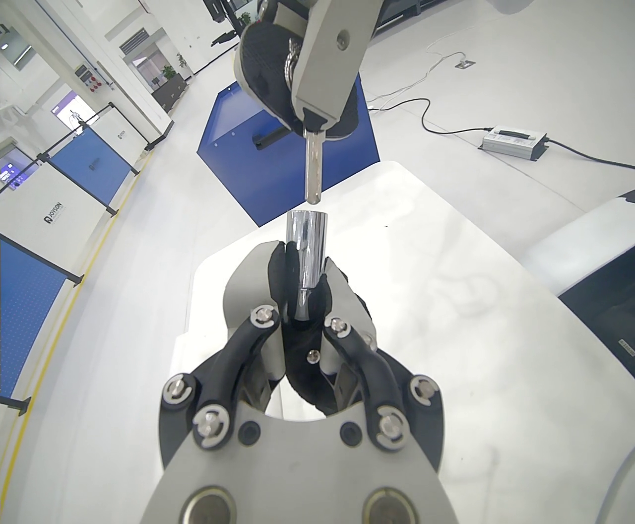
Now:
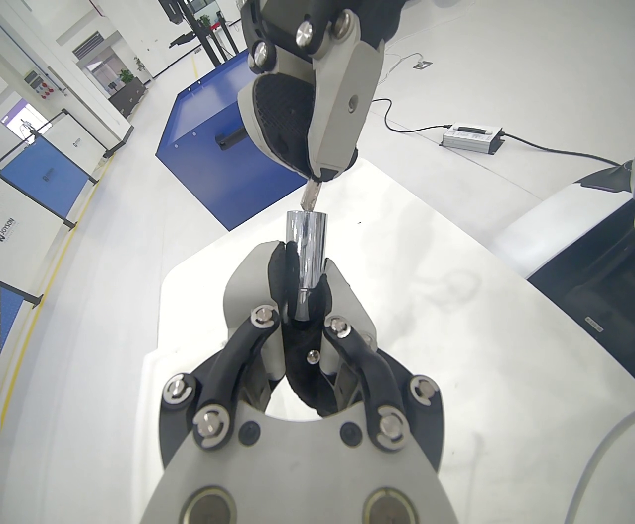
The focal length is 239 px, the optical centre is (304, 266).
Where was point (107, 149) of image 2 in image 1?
[149, 142]
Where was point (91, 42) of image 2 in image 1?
[137, 38]
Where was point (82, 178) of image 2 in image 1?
[125, 169]
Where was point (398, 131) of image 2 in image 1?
[435, 132]
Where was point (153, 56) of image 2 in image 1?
[194, 53]
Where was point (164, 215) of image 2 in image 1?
[198, 208]
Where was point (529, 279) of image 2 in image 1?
[560, 296]
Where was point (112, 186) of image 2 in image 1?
[152, 178]
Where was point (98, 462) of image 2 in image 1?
[122, 434]
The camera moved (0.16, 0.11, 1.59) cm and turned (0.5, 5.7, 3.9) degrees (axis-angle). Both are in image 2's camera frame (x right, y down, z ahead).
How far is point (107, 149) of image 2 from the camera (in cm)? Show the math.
In image 1: (149, 142)
Lens distortion: too large to triangulate
Estimated depth ≈ 486.7 cm
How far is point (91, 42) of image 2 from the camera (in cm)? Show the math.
In image 1: (137, 38)
Lens distortion: too large to triangulate
Estimated depth ≈ 440.7 cm
